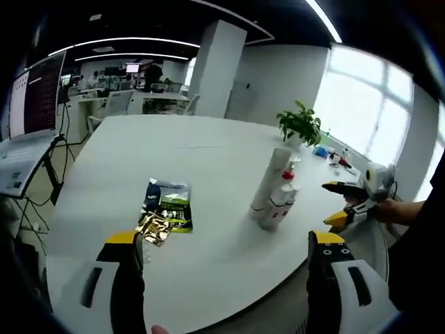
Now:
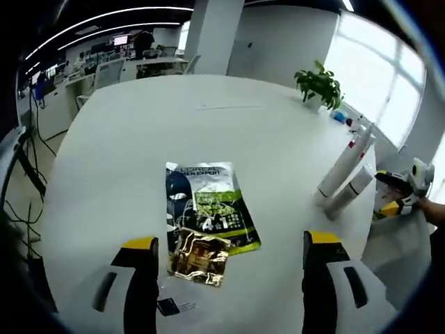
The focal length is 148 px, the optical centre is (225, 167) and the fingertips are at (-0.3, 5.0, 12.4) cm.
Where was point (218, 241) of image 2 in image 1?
[167, 222]
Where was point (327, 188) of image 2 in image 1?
[255, 204]
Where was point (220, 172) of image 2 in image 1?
[181, 188]
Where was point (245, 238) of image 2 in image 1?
[183, 224]
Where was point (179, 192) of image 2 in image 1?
[153, 195]
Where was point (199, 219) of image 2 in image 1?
[160, 209]
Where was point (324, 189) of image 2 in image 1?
[253, 205]
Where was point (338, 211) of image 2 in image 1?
[271, 223]
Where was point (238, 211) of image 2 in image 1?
[184, 210]
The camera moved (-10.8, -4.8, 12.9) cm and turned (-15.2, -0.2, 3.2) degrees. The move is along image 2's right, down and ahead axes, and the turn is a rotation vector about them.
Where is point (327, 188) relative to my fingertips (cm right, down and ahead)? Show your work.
In image 1: (255, 204)
Lens distortion: too large to triangulate
Depth by eye ≈ 21.3 cm
Right of the camera ≈ 17.8 cm
Down from the camera ≈ 3.8 cm
From the fingertips = (right, down, depth) − fingertips = (17.8, 3.8, 21.3) − (-0.3, 5.0, 12.4) = (18.1, -1.2, 8.9) cm
Between the fingers? no
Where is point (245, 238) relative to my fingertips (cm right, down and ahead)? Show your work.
In image 1: (183, 224)
Lens distortion: too large to triangulate
Depth by eye ≈ 18.1 cm
Right of the camera ≈ 2.6 cm
Down from the camera ≈ 9.5 cm
From the fingertips = (right, down, depth) − fingertips = (2.6, 9.5, 18.1) − (-0.3, 5.0, 12.4) = (2.9, 4.5, 5.7) cm
Between the fingers? no
